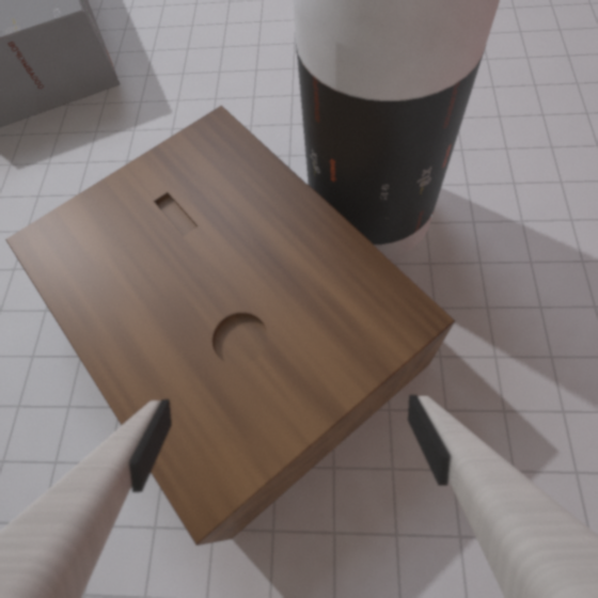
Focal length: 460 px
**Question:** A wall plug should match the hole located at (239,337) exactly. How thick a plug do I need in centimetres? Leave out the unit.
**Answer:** 1.9

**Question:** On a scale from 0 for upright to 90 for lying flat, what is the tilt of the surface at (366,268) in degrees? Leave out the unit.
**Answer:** 90

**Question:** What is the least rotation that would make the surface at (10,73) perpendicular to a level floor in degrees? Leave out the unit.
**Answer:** 0

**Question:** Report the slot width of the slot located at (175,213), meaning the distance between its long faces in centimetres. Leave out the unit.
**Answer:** 0.7

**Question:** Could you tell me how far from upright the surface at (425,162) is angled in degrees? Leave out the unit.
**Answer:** 0

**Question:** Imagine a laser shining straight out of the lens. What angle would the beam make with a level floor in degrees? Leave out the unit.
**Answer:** 64

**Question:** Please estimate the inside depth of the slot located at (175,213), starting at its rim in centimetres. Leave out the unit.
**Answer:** 0.3

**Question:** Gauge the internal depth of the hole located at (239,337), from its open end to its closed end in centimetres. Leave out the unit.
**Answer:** 0.4

